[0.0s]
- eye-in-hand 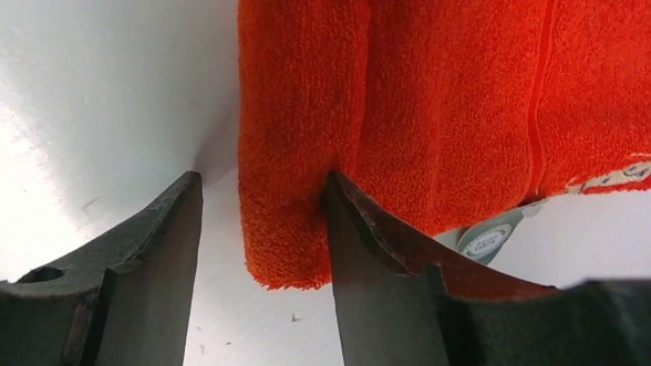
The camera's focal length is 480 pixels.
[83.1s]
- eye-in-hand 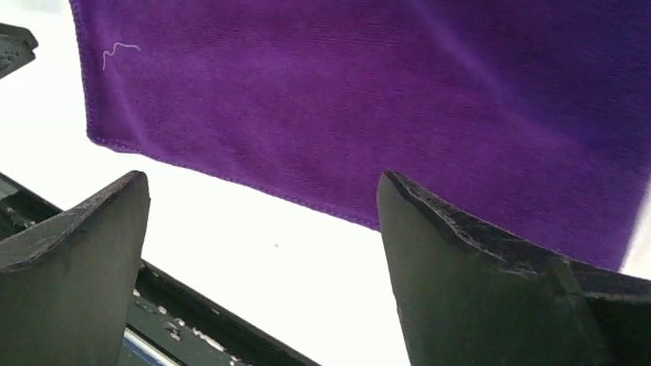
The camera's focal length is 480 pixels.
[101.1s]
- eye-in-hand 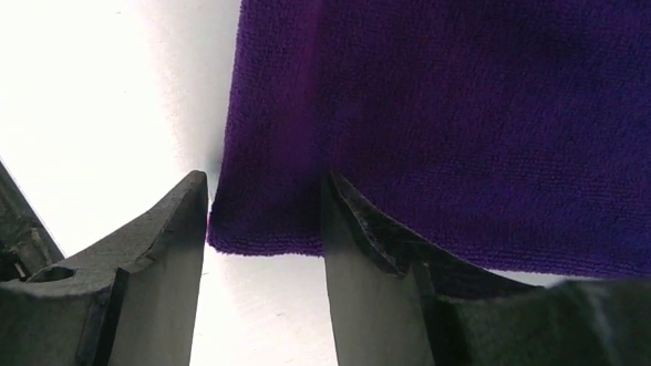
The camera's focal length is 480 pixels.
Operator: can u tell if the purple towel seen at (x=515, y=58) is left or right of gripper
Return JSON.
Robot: {"result": "right"}
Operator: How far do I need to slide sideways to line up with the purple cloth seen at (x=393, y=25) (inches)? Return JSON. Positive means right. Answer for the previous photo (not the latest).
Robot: {"right_in": 2.0}
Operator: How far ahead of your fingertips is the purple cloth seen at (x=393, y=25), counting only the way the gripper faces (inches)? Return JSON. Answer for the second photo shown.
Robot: {"result_in": 2.7}
